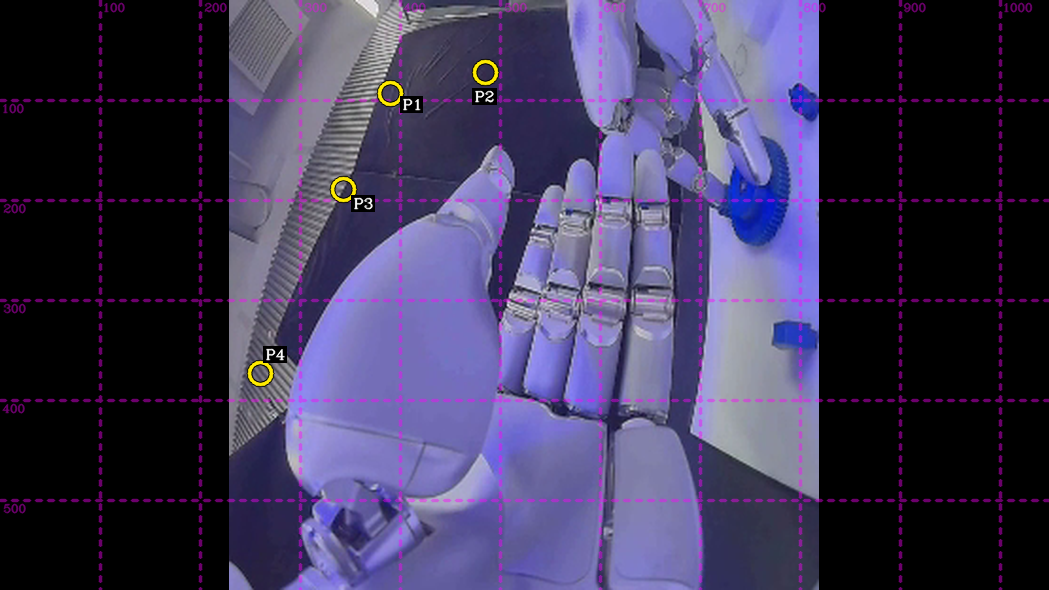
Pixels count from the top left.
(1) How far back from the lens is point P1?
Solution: 0.988 meters
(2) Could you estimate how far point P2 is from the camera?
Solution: 0.871 meters
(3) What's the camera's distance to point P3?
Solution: 0.971 meters
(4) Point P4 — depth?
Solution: 0.884 meters
